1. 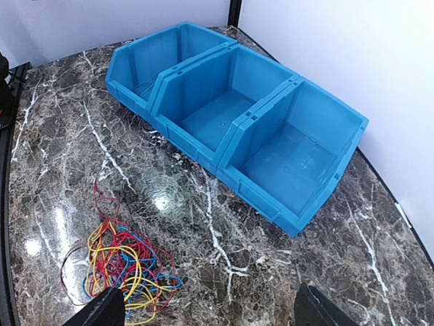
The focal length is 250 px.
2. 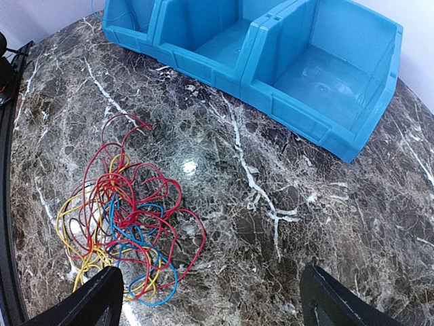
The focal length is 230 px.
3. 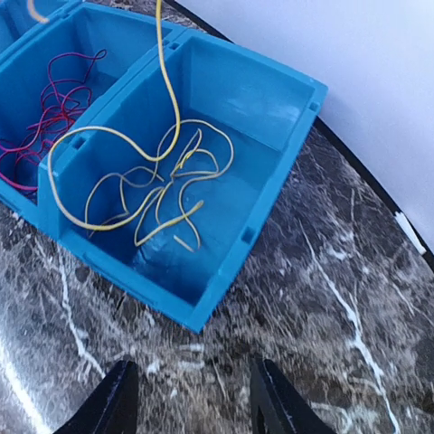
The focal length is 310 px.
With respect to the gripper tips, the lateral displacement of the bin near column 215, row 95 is 24 mm to the right.
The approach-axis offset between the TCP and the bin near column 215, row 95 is 297 mm.
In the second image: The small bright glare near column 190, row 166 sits 183 mm from the gripper's fingertips.
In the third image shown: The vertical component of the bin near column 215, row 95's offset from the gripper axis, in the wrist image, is 69 mm up.
